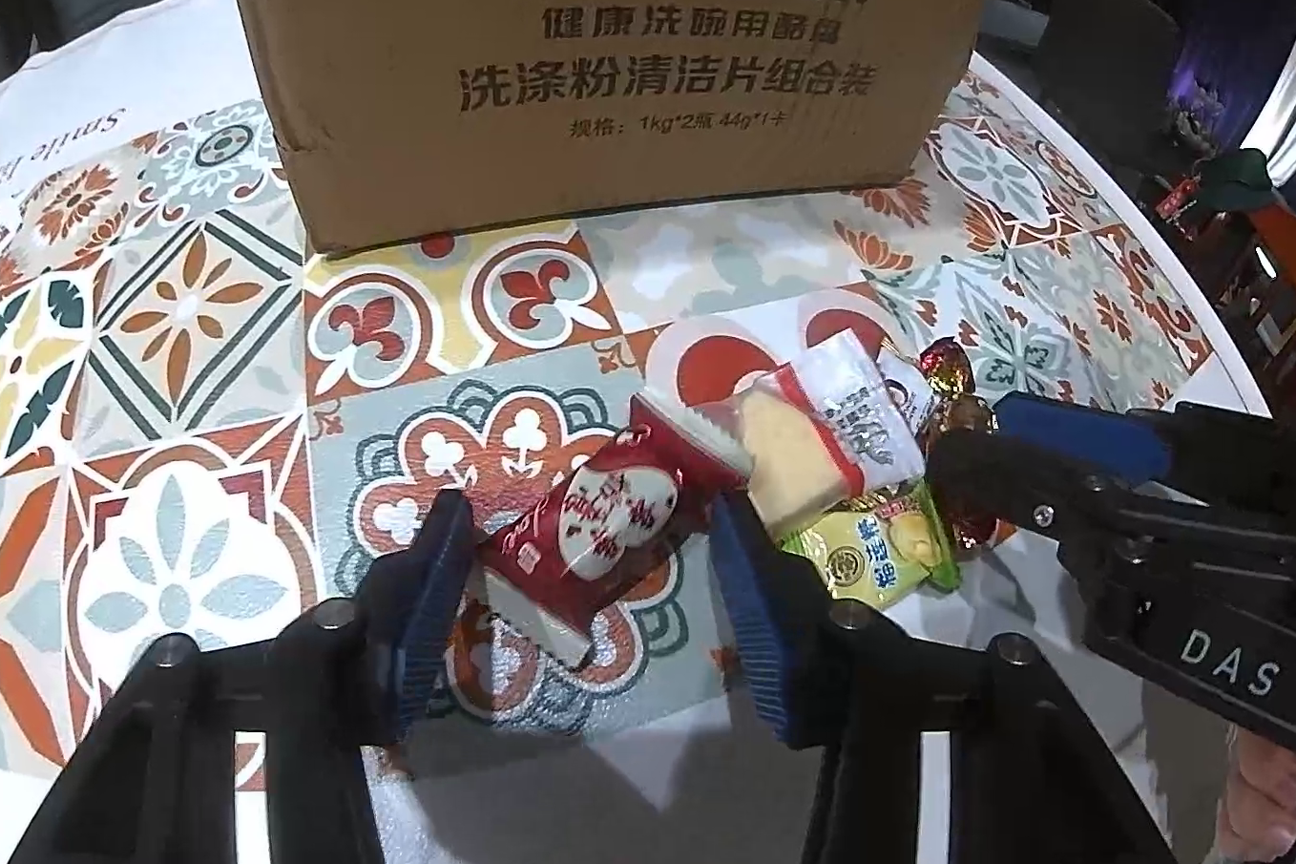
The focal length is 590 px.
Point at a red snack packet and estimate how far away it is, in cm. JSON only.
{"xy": [606, 525], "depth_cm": 11.4}
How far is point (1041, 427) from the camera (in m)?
0.13
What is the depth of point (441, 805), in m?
0.09
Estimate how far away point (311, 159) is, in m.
0.14
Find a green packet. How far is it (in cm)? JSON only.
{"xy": [882, 542], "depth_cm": 12.1}
